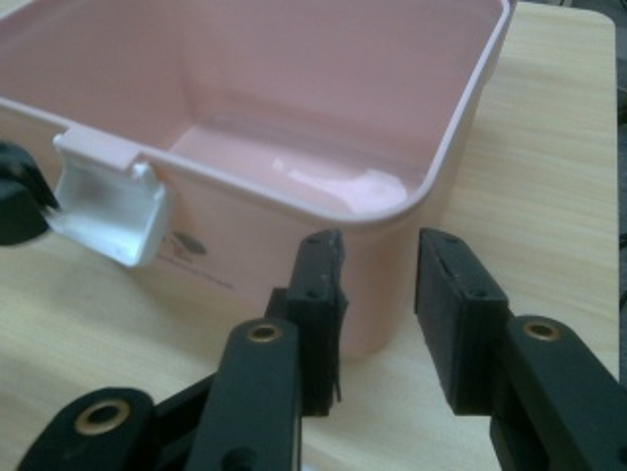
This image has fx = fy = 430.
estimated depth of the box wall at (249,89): 0.328 m
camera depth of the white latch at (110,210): 0.166 m
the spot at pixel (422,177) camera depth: 0.298 m
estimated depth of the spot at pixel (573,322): 0.229 m
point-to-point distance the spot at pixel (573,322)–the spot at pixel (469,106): 0.145 m
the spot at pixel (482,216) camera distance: 0.275 m
